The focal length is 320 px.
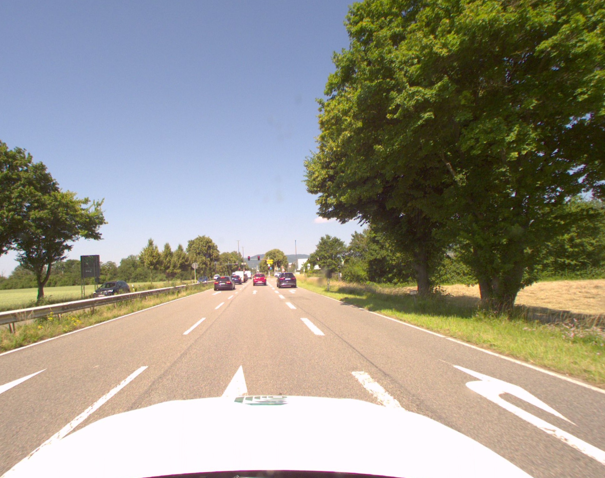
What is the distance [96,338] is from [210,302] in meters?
10.3

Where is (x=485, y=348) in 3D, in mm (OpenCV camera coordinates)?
(3437, 2088, 6590)

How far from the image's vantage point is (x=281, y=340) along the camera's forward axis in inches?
283

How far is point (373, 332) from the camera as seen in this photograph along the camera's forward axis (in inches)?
323

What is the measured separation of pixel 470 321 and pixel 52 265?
106ft

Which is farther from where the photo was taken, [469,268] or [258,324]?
[469,268]

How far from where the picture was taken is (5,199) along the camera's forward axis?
20017 millimetres

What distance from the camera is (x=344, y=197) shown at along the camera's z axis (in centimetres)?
1228

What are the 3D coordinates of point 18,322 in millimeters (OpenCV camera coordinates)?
(-7371, 2088, 7292)

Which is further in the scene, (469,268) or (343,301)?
(343,301)

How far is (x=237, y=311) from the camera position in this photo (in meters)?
12.8

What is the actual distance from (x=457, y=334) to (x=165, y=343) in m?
6.59

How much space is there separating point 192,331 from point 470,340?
6.49 meters

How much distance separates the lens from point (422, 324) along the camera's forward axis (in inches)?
361

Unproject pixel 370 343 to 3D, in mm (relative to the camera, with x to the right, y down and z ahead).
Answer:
(1379, 2170, 6872)

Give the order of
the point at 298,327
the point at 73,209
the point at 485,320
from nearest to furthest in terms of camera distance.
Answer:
the point at 298,327 → the point at 485,320 → the point at 73,209

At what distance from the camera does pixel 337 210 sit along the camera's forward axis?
19.3 m

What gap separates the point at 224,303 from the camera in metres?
16.2

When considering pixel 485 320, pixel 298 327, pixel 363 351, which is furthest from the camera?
pixel 485 320

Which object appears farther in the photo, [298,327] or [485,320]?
[485,320]

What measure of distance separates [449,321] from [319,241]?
188 ft

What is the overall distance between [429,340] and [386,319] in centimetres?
329

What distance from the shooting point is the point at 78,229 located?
25336 millimetres
